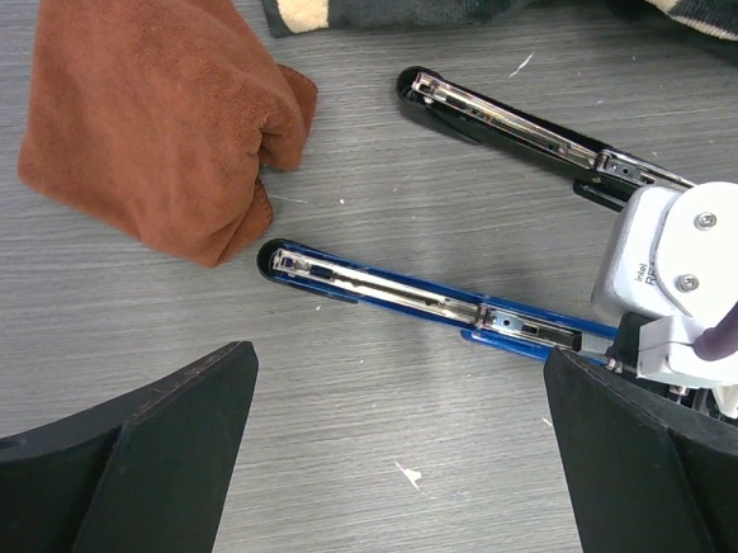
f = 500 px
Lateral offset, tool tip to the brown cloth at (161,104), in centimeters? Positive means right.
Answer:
-12.2
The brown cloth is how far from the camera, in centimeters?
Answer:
25.0
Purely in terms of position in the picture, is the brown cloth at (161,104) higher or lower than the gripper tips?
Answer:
higher
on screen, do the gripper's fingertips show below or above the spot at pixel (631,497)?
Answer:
above
